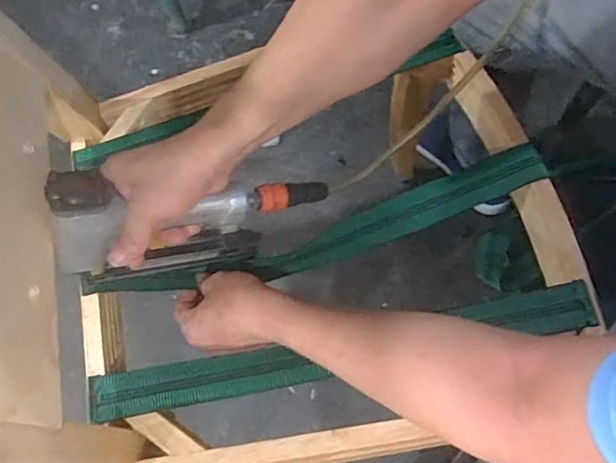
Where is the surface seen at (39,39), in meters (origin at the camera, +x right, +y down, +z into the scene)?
(-0.609, -0.434, 1.253)

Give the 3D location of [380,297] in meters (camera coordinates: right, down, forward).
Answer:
(0.129, 0.117, 0.980)

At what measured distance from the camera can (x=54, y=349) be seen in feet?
1.395

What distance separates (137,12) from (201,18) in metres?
0.179

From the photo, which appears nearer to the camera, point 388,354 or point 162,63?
point 388,354

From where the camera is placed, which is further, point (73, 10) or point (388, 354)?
point (73, 10)

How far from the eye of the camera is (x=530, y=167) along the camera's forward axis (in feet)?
1.854

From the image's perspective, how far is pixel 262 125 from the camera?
1.472ft

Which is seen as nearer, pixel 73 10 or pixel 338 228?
pixel 338 228

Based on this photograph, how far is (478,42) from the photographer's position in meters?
0.632

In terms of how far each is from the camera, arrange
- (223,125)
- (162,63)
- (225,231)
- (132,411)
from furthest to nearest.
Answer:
(162,63) > (225,231) > (132,411) > (223,125)

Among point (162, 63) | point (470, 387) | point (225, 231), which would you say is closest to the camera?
point (470, 387)

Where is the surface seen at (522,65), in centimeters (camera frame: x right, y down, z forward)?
(25.3, -19.6, 65.2)

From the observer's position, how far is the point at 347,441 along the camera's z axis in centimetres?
47.1

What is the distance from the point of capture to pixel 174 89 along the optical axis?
2.157 ft

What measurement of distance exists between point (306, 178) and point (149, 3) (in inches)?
24.51

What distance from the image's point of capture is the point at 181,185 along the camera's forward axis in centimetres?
45.3

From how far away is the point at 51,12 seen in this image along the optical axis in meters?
1.309

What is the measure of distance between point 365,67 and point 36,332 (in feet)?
1.059

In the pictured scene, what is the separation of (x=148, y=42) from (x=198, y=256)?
0.873 m

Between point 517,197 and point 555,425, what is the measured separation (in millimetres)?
318

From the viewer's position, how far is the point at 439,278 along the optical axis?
979 millimetres

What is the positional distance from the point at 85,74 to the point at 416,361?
1038 millimetres
